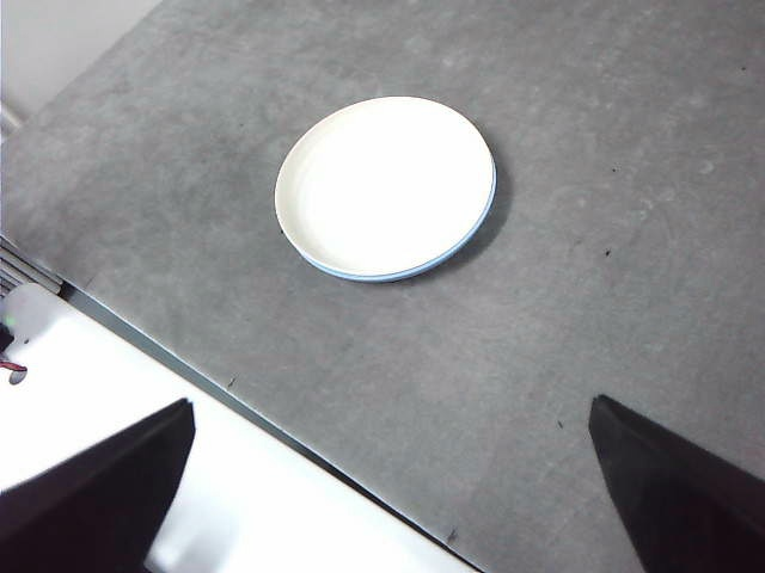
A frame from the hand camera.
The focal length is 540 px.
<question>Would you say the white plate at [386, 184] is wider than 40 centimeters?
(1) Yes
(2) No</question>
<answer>(2) No</answer>
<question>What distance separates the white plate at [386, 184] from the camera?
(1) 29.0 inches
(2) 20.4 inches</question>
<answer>(2) 20.4 inches</answer>
